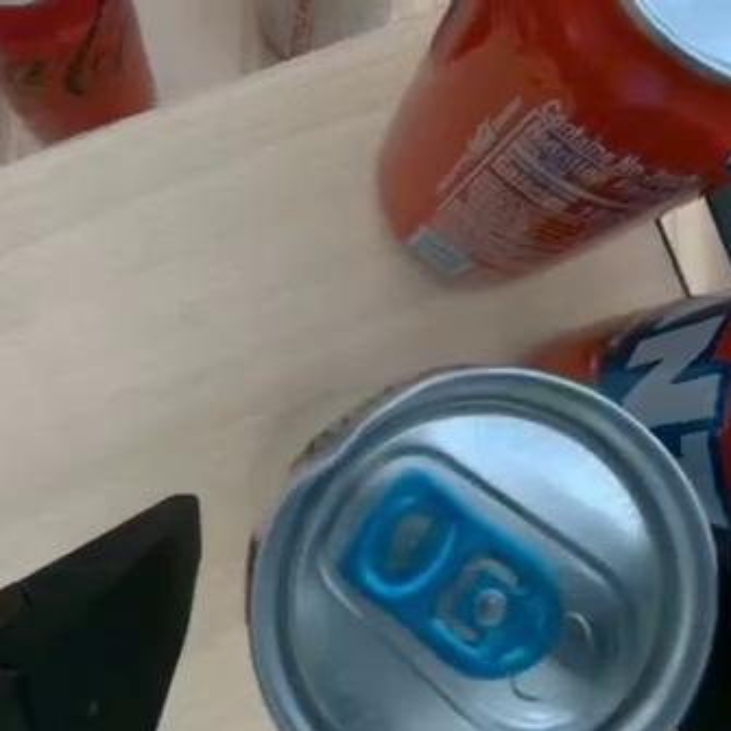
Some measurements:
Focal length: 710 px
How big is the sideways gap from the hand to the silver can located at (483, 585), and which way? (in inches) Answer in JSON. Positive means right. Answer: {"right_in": 0.2}
